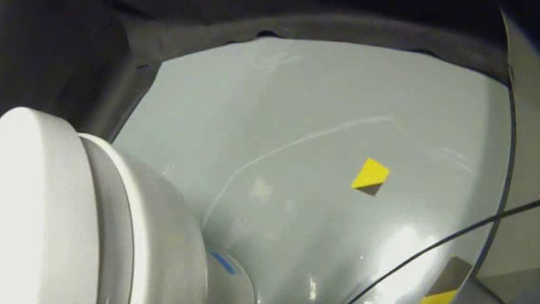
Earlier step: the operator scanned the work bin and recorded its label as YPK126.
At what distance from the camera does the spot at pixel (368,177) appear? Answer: About 463 mm
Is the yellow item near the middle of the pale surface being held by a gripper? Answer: No, it is resting on the pale surface and nothing is gripping it.
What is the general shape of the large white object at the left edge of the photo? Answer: Rounded, roughly cylindrical
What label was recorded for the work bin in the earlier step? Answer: YPK126
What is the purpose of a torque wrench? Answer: A torque wrench is used to tighten a fastener to a specified torque.
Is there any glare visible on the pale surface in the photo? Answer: Yes, bright glare is visible on the pale surface, towards the lower right.
